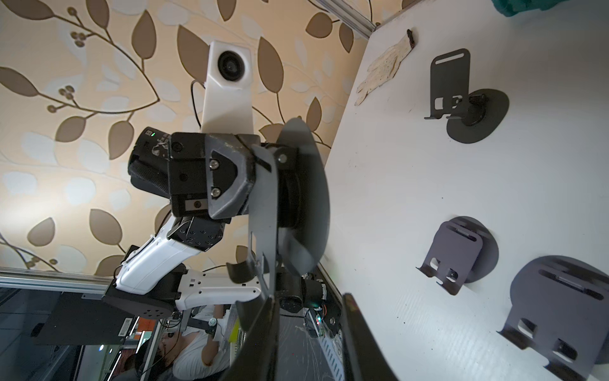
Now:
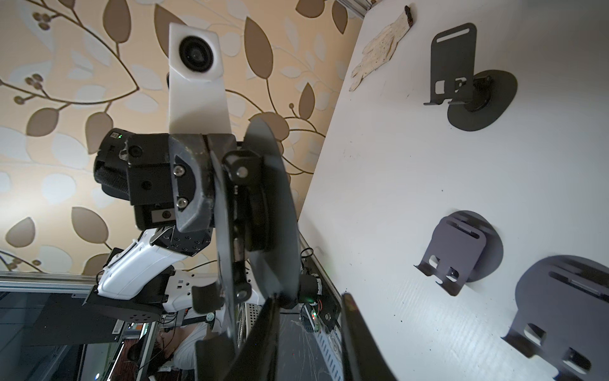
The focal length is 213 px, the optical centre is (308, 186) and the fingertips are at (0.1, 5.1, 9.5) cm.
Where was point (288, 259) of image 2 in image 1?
[317, 238]
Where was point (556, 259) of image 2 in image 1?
[546, 259]
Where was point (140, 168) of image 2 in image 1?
[179, 162]
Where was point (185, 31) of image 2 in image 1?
[224, 47]
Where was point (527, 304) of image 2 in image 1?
[521, 300]
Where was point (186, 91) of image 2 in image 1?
[220, 97]
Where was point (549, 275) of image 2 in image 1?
[539, 273]
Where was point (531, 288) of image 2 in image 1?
[524, 285]
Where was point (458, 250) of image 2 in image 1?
[457, 253]
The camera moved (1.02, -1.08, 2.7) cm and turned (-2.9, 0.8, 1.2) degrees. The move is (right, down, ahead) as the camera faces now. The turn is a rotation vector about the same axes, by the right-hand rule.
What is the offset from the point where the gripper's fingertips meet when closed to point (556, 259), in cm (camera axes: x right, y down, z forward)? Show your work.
Same point in image 1: (546, 259)
Lens distortion: small
With the camera's turn undone = (546, 259) rotated by (2.9, -0.8, -1.2) degrees = (537, 241)
Shift in x = 537 - 556 = -19 px
Pixels from centre = 537 - 308 = 229 px
Depth = (focal length * move right - pixels from centre * move ahead) / shift = (213 * 1.02 - 229 * 2.7) / (-19) = (217.26 - 618.3) / (-19) = -401.04 / (-19) = 21.1 cm
Right of the camera: about 24.5 cm
Down from the camera: about 6.8 cm
From the fingertips = (right, down, depth) - fingertips = (24.5, 6.8, 21.1) - (0.1, 5.1, 9.5) = (24.4, 1.7, 11.6) cm
Between the fingers? no
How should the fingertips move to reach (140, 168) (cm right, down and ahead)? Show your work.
Same point in image 1: (179, 162)
Lens distortion: small
With the camera's turn undone = (179, 162) rotated by (2.9, -0.8, -1.2) degrees = (173, 154)
Shift in x = 173 - 140 = 33 px
Pixels from centre = 173 - 308 = -135 px
Depth = (focal length * move right - pixels from centre * move ahead) / shift = (213 * 1.02 - (-135) * 2.7) / 33 = (217.26 - (-364.5)) / 33 = 581.76 / 33 = 17.6 cm
Right of the camera = (x - centre x) * depth / focal length = (140 - 308) * 17.6 / 213 = -13.9 cm
Down from the camera = (y - centre y) * depth / focal length = (168 - 186) * 17.6 / 213 = -1.5 cm
From the fingertips = (right, down, depth) - fingertips = (-13.9, -1.5, 17.6) - (0.1, 5.1, 9.5) = (-14.0, -6.6, 8.1) cm
Between the fingers? no
